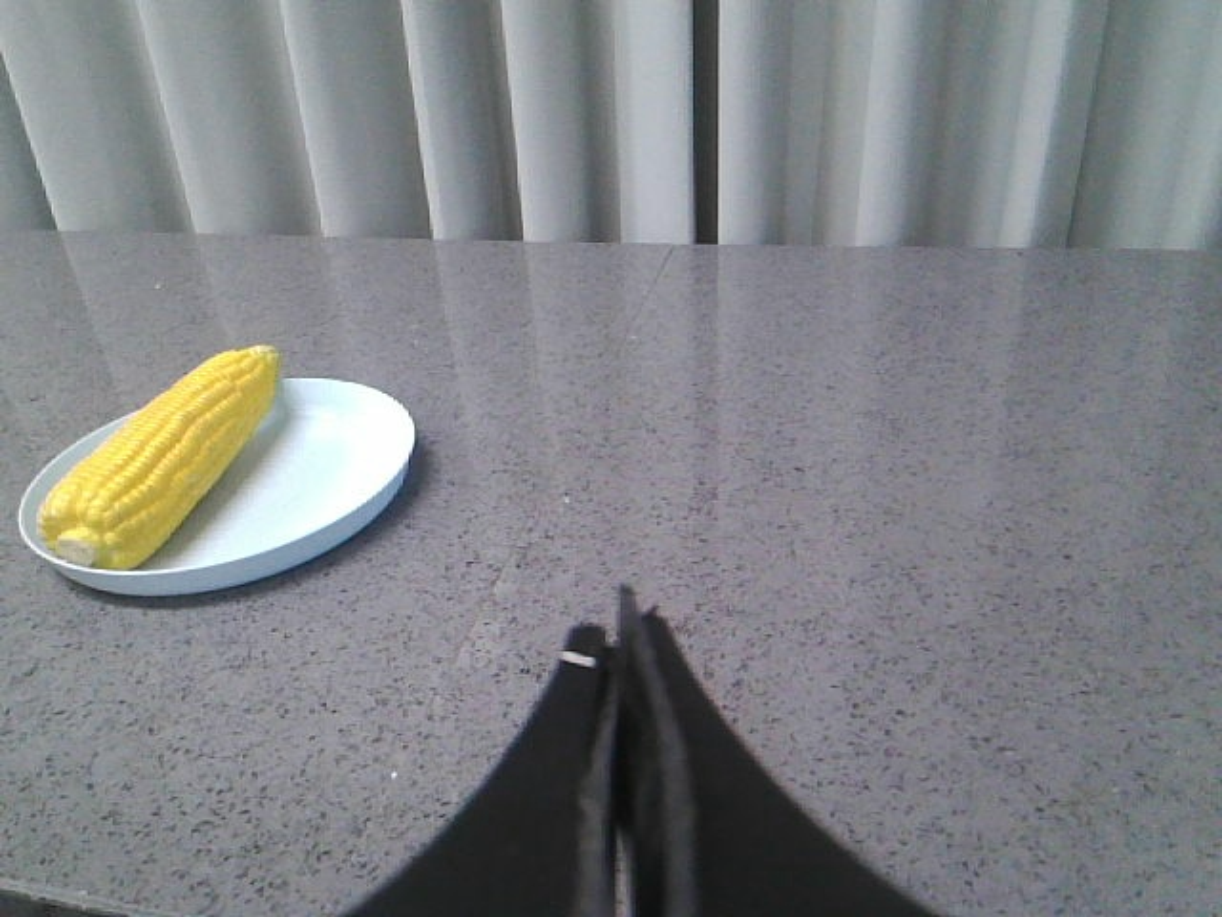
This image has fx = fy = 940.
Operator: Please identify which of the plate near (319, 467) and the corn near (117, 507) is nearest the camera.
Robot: The corn.
